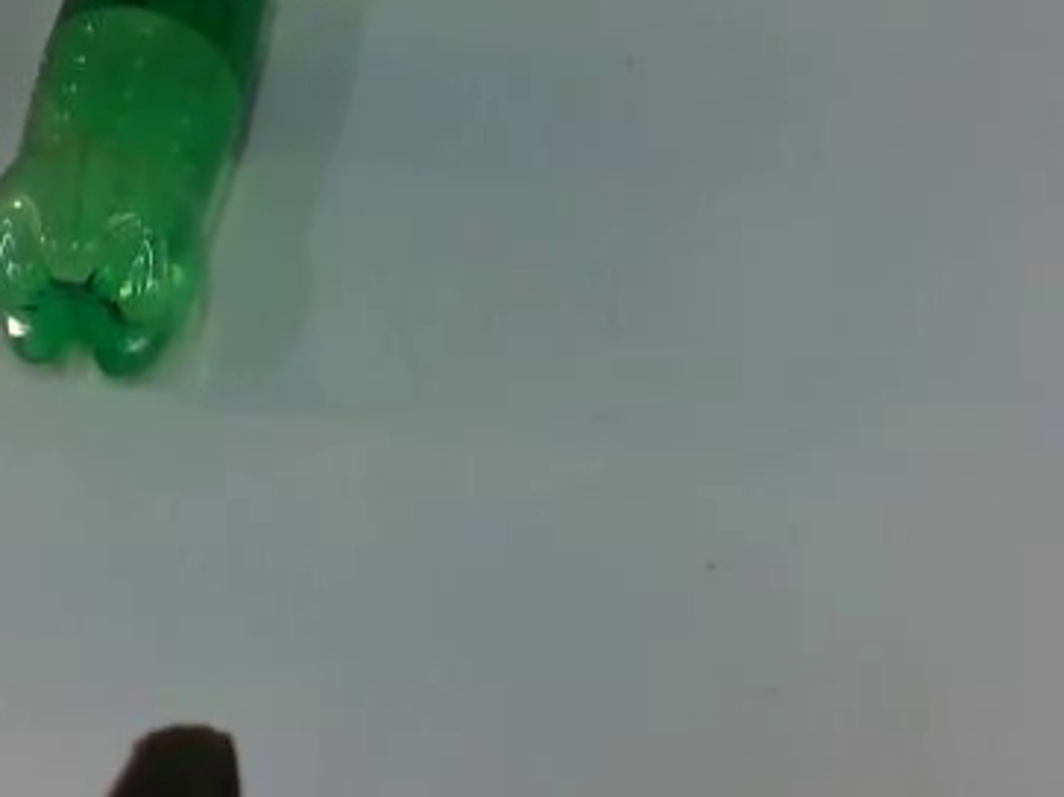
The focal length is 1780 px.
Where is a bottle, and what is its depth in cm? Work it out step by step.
Position in the image: (95, 221)
Edge pixels: (46, 53), (248, 103)
Apparent size = sqrt((248 - 46)^2 + (103 - 53)^2) = 208 px
Real size: about 6.2 cm
Distance = focal length * real size / apparent size = 1780 * 6.2 / 208 = 53.1 cm
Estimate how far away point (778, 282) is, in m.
0.52
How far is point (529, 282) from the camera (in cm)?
52.6
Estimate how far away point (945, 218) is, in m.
0.54
